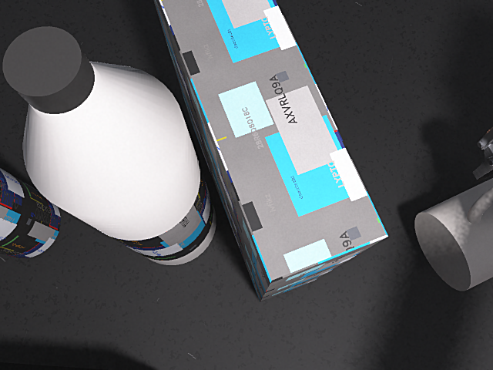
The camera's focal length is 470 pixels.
Please tell me the depth of the spot at [214, 131] as seen from the camera. Report lengths in mm. No need to be exact. Just the number. Answer: 225
Tell me: the spot at [14, 257] or the box @ [268, 141], which is nearer the camera? Answer: box @ [268, 141]
How far back from the lens is the bottle @ [110, 147]? Report lengths in mm. No need to be exact. Just the number. Answer: 215
Compute the depth of the spot at [220, 8] in camera coordinates. Report lengths in mm. No need to be exact. Just the number. Answer: 243
What's the depth to the spot at [323, 238]? Report lengths in mm. No need to be exact. Just the number. Answer: 210
Distance from the box @ [268, 141] to the spot at [254, 94]? Report lengths in mm. No need to be exact. Just the number. Answer: 25
From where the camera stands, is the spot at [254, 94] or the spot at [11, 205] closer? Answer: spot at [254, 94]
Depth of the spot at [290, 222] from the viewer? Report lengths in mm. No need to be exact. Just the number. Answer: 212
